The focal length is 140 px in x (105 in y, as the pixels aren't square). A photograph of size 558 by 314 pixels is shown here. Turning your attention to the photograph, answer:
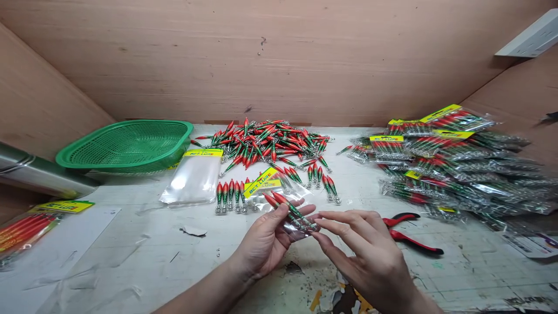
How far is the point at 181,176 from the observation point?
0.352 m

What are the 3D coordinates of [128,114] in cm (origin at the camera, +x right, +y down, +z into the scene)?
(-48.7, -19.0, 45.6)

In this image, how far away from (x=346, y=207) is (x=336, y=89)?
0.443 meters

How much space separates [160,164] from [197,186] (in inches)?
5.34

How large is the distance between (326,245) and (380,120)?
23.26 inches

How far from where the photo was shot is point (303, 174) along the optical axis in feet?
1.324

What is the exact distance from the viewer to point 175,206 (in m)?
0.319

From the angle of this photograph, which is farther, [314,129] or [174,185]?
[314,129]

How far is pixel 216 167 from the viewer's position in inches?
15.66

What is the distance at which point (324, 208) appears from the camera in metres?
0.332

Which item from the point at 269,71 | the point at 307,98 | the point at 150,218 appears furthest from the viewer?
the point at 307,98

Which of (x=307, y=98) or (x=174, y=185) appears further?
(x=307, y=98)

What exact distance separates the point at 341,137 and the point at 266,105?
352 millimetres

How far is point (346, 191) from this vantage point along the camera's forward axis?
370 mm

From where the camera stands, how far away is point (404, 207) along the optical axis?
348mm

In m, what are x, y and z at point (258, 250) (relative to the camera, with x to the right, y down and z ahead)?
(-0.021, 0.161, 0.180)

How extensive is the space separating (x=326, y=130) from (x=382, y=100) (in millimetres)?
208

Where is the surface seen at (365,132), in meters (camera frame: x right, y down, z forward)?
(0.381, -0.139, 0.576)

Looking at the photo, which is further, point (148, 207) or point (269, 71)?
point (269, 71)

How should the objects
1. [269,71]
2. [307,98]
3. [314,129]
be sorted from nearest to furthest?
1. [269,71]
2. [307,98]
3. [314,129]

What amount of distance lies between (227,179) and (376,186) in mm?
423

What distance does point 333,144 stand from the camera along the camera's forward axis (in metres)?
0.533

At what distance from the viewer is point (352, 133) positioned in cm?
58.5
